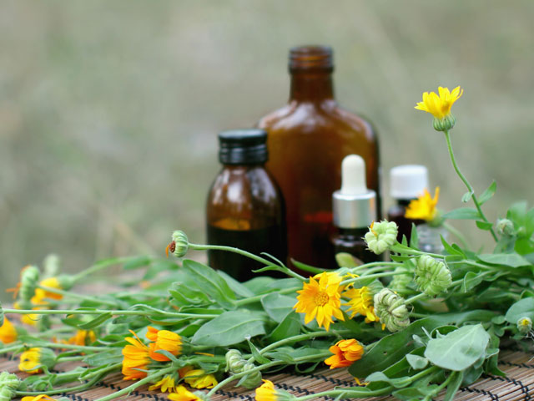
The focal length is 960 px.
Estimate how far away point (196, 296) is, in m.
0.523
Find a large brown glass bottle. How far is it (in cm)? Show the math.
Location: (315, 153)
Opposite edges: (314, 265), (315, 46)
Span in the image = √((315 − 314)² + (265 − 46)²) = 219 px
True span ≈ 14.6 cm
Distance = focal length × true span / span in the image = 960 × 14.6 / 219 = 64.0 cm
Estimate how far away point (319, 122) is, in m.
0.637
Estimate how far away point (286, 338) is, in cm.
49.1
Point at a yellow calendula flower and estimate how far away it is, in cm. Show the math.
Location: (320, 299)
Opposite edges: (319, 326), (327, 273)
Span in the image = √((327 − 319)² + (326 − 273)²) = 54 px
True span ≈ 2.6 cm
Distance = focal length × true span / span in the image = 960 × 2.6 / 54 = 46.2 cm
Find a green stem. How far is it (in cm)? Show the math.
Location: (113, 313)
Opposite edges: (3, 311), (216, 316)
Span in the image = √((216 − 3)² + (316 − 311)²) = 213 px
True span ≈ 11.1 cm
Distance = focal length × true span / span in the image = 960 × 11.1 / 213 = 50.0 cm
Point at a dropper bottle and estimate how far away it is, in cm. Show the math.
Location: (353, 210)
Opposite edges: (353, 154), (355, 256)
Span in the image = √((355 − 353)² + (256 − 154)²) = 102 px
True span ≈ 6.0 cm
Distance = focal length × true span / span in the image = 960 × 6.0 / 102 = 56.5 cm
